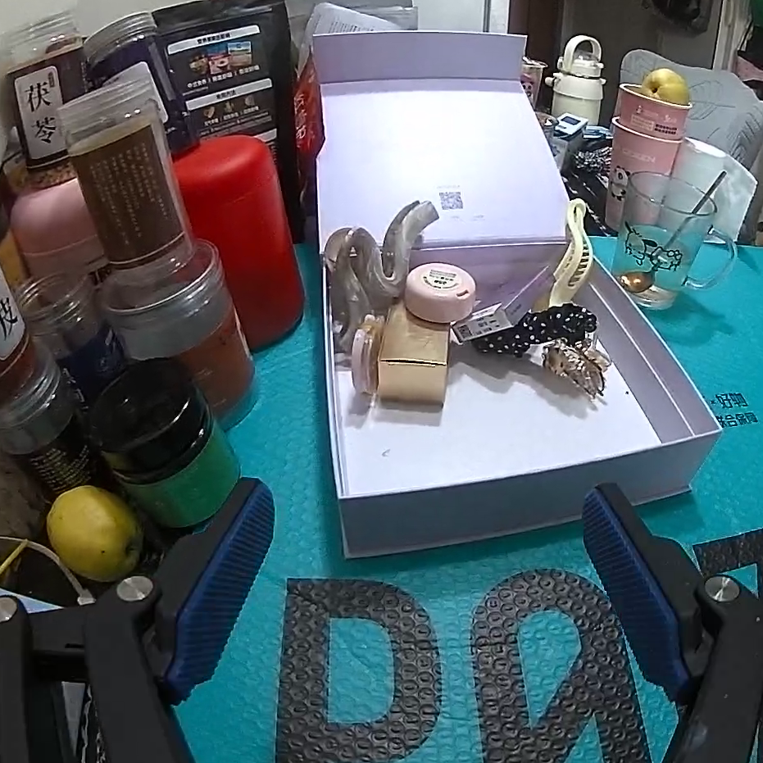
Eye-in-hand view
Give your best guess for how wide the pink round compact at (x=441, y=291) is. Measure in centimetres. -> I'd say 4.8 centimetres.
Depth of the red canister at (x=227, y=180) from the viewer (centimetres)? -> 30.2 centimetres.
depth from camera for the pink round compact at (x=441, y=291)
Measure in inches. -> Maybe 13.3 inches.
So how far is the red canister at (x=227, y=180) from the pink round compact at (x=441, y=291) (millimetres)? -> It's about 163 millimetres.
